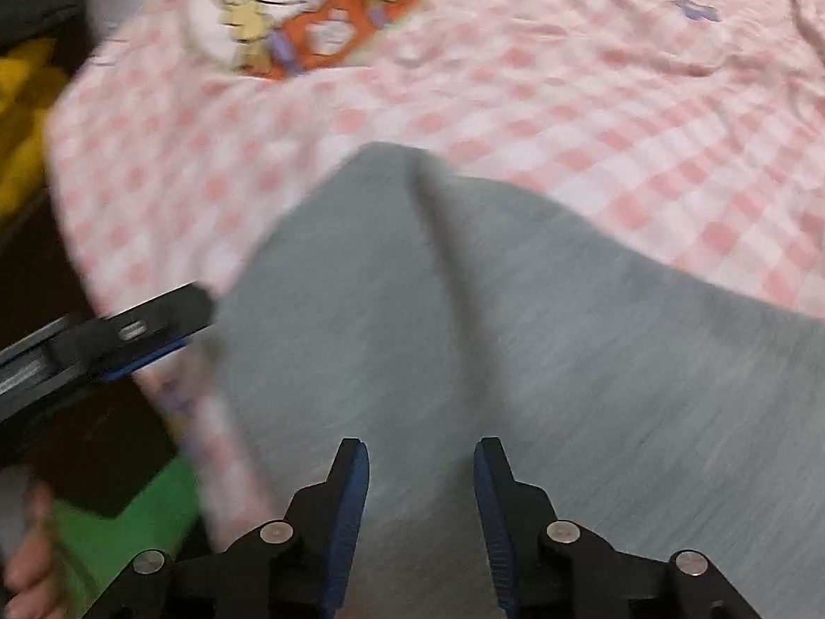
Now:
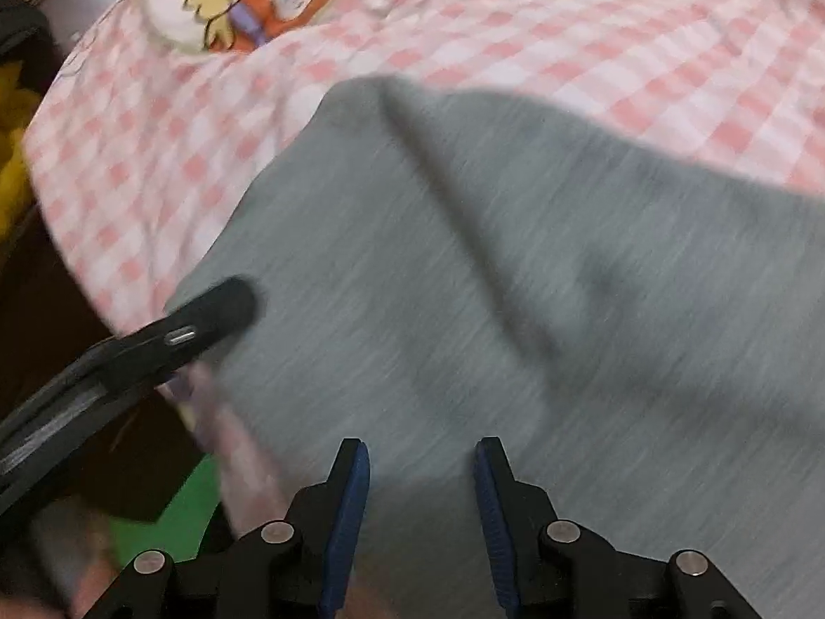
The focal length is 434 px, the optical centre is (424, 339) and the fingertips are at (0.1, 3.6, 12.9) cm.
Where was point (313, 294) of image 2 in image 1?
[319, 335]
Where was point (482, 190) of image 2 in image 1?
[485, 267]
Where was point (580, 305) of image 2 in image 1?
[560, 380]
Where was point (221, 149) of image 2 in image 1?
[244, 175]
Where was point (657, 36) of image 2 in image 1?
[667, 129]
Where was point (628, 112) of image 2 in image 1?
[627, 207]
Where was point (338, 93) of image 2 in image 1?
[367, 153]
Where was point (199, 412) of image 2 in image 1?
[191, 425]
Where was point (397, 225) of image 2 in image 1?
[404, 284]
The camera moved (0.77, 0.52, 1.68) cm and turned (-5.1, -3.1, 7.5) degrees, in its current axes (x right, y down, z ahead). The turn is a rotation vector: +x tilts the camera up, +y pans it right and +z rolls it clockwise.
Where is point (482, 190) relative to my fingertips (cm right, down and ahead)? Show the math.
Match in image 1: (485, 267)
Lens distortion: too large to triangulate
Depth by eye ≈ 12.8 cm
Right of the camera ≈ 1.8 cm
Down from the camera ≈ -4.6 cm
Offset = (right, down, depth) - fingertips = (1.8, -4.6, 12.8) - (0.1, 3.6, 12.9) = (1.7, -8.2, -0.1) cm
Would closing now pinch that exact spot? no
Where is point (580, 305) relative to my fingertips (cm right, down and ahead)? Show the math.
Match in image 1: (560, 380)
Lens distortion: too large to triangulate
Depth by eye ≈ 11.0 cm
Right of the camera ≈ 4.2 cm
Down from the camera ≈ -0.9 cm
Offset = (right, down, depth) - fingertips = (4.2, -0.9, 11.0) - (0.1, 3.6, 12.9) = (4.1, -4.5, -1.9) cm
Would closing now pinch that exact spot? no
